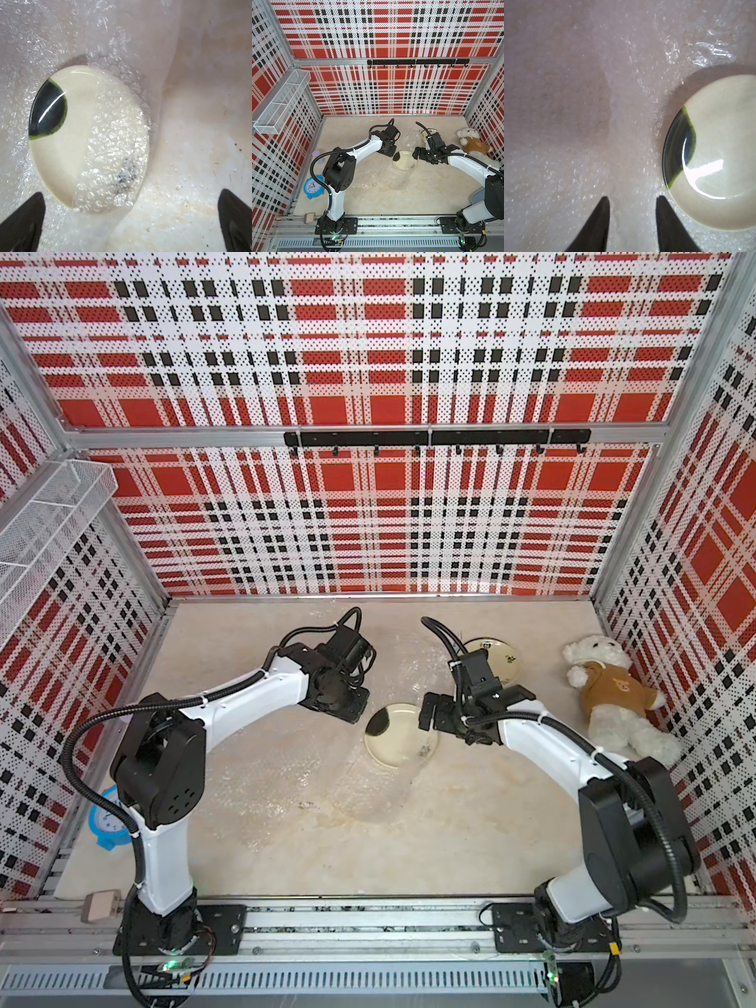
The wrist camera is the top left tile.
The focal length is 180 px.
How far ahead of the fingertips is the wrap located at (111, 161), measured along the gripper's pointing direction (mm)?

84 mm

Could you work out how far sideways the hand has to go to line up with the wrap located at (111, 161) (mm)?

18 mm left

